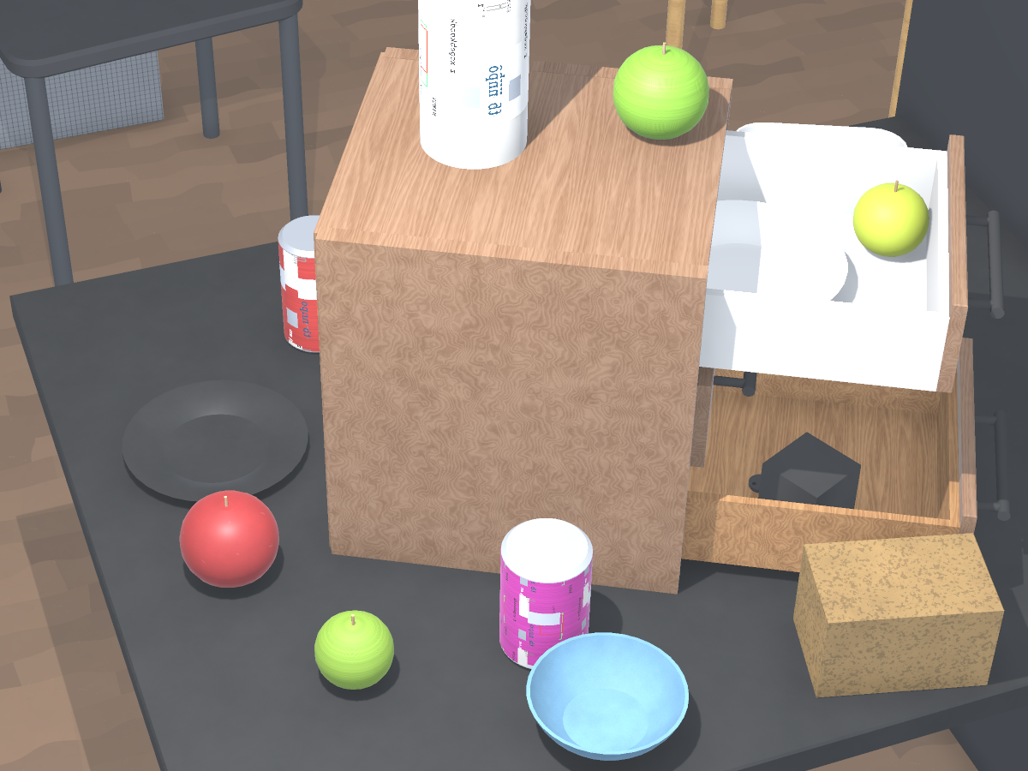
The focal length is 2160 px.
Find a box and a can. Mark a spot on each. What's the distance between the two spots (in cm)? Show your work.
Box: pixel (896, 614), depth ~ 171.1 cm
Can: pixel (543, 588), depth ~ 171.2 cm
Gap in the image plane ~ 28.1 cm
Depth gap = 171.2 - 171.1 = 0.1 cm
Straight-line distance = sqrt(gap in the image plane**2 + depth gap**2) = sqrt(28.1**2 + 0.1**2) = 28.1 cm
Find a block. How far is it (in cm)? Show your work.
Position in the image: (810, 475)
Edge pixels: (763, 463), (859, 473)
Apparent size = sqrt((859 - 763)**2 + (473 - 463)**2) = 97 px
Actual size ~ 8.2 cm
Depth = focal length * actual size / apparent size = 2160 * 8.2 / 97 = 182.6 cm
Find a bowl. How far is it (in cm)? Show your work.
Position in the image: (607, 696)
Edge pixels: (527, 696), (688, 696)
Apparent size = 688 - 527 = 161 px
Actual size ~ 12.8 cm
Depth = focal length * actual size / apparent size = 2160 * 12.8 / 161 = 171.7 cm
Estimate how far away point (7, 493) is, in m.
2.960
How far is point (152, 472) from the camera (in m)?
1.939
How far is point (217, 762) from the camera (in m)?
1.698
